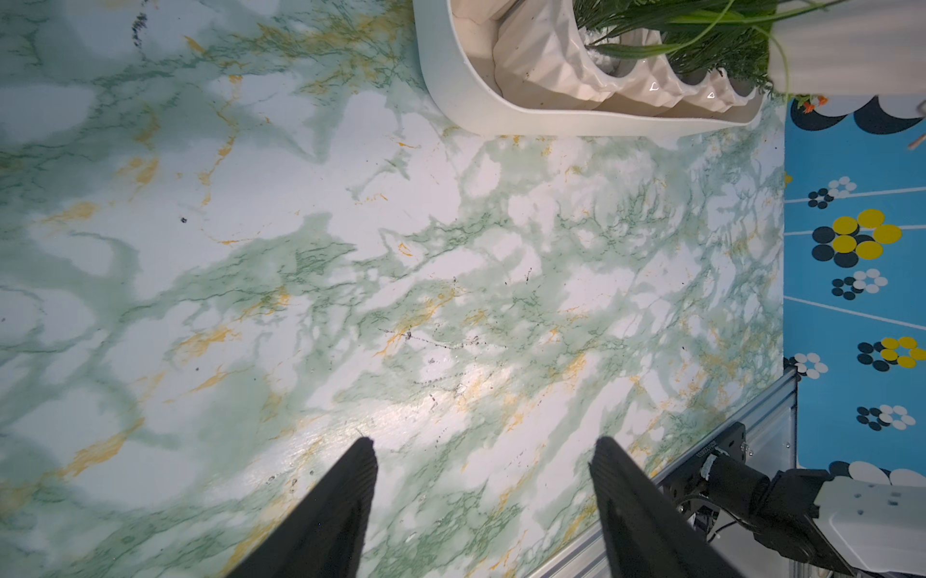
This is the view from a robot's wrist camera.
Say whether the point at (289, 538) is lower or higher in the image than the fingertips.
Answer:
lower
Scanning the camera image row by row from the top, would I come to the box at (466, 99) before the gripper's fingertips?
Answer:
yes
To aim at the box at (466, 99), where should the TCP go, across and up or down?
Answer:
left: 7 millimeters, up: 87 millimeters
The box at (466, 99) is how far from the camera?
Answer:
203 millimeters
